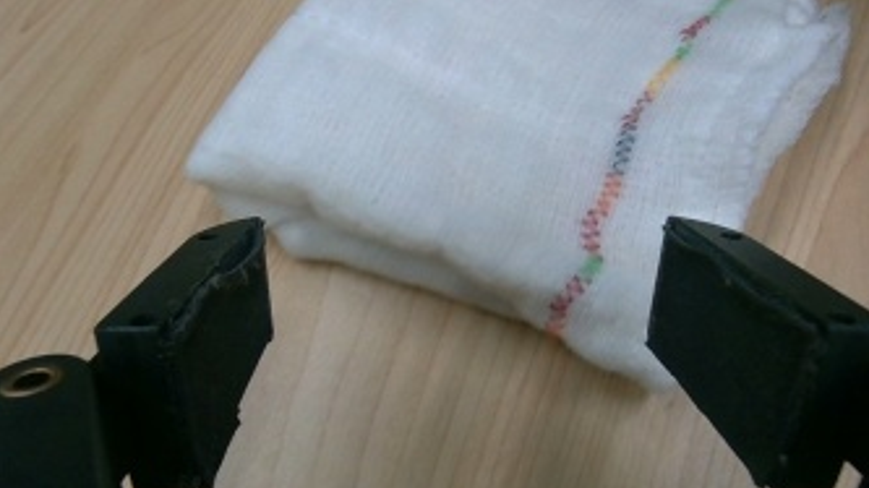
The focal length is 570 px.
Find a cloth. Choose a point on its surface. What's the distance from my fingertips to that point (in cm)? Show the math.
Where the fingertips would meet: pixel (474, 301), depth: about 11.2 cm
Cloth: pixel (494, 105), depth: about 13.8 cm
Forward = object depth - fingertip depth = 13.8 - 11.2 = 2.6 cm
Right of the fingertips: about 0.7 cm
Down from the fingertips: about -4.6 cm
Straight-line distance = sqrt(forward^2 + right^2 + down^2) = sqrt(2.6^2 + 0.7^2 + (-4.6)^2) = 5.3 cm
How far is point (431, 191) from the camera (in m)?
0.129
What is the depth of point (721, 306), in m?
0.083
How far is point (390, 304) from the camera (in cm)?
15.2
